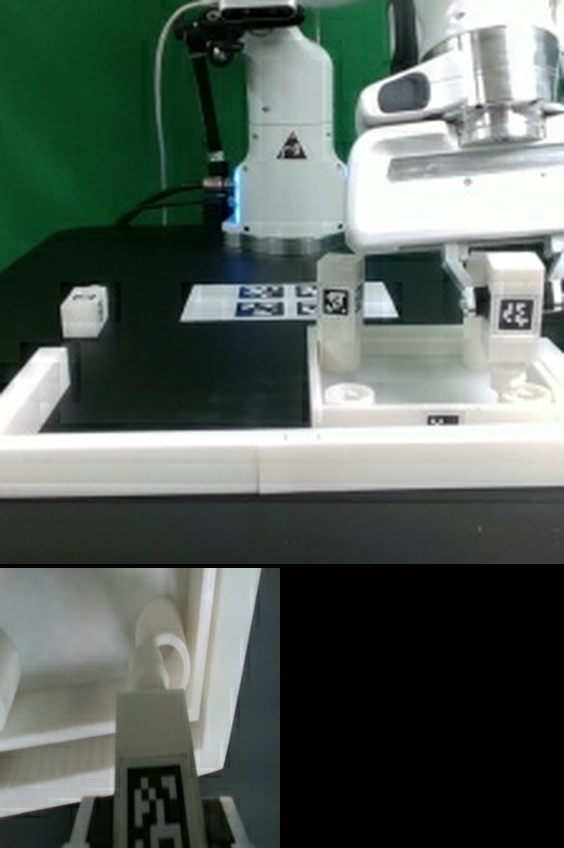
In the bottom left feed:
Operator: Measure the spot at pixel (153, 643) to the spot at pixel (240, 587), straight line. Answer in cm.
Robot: 4.9 centimetres
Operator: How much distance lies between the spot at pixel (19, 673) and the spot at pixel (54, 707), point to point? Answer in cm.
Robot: 2.7 centimetres
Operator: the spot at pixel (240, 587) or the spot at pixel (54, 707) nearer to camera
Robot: the spot at pixel (240, 587)
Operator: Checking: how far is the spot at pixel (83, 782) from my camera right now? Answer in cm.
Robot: 15.9 centimetres
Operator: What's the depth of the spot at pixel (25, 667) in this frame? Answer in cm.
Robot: 14.3 centimetres
